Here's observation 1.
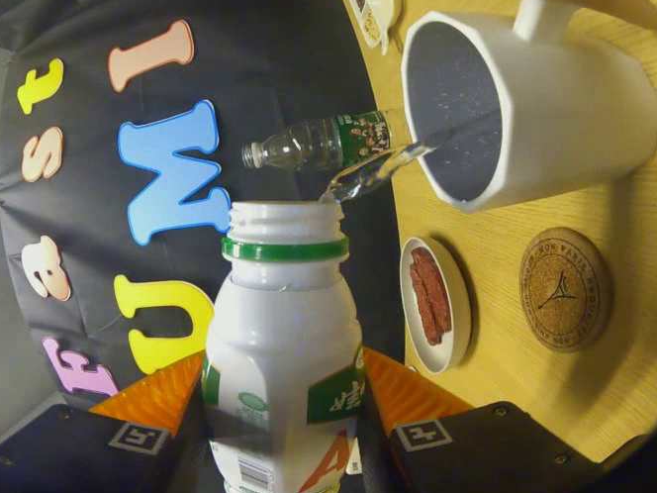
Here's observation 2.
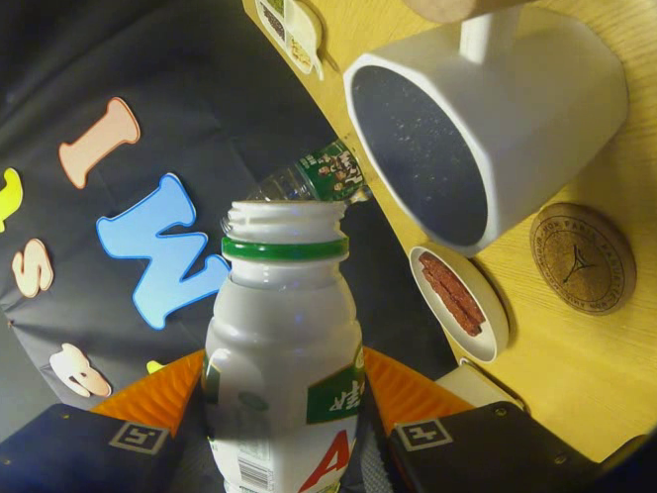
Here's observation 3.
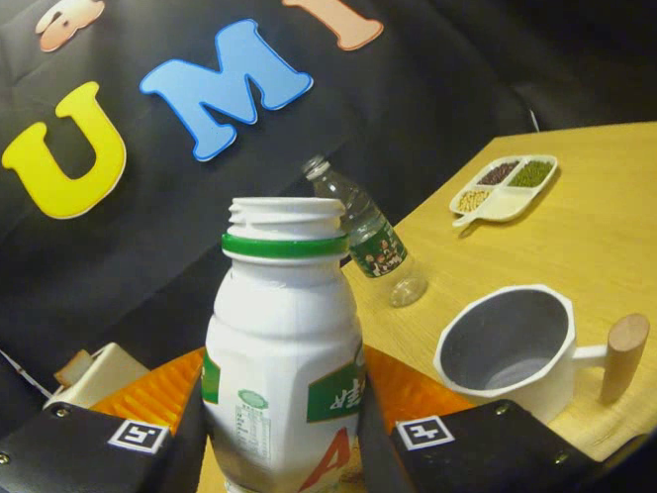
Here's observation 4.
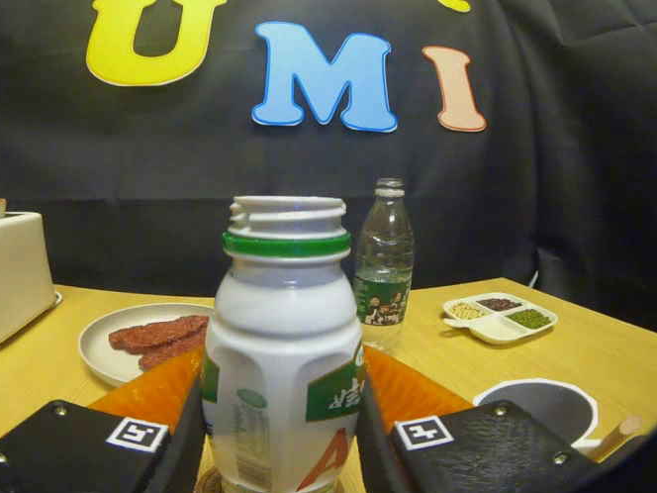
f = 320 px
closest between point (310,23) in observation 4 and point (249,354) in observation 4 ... point (249,354) in observation 4
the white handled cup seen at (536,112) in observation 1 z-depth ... 5.4 cm
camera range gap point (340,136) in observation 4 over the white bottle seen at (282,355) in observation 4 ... 58.3 cm
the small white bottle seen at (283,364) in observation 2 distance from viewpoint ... 9.1 cm
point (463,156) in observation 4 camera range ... 80.5 cm
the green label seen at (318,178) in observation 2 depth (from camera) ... 28.9 cm
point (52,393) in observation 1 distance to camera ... 81.5 cm
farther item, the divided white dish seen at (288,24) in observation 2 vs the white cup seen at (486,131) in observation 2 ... the divided white dish
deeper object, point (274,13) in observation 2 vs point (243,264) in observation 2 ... point (274,13) in observation 2
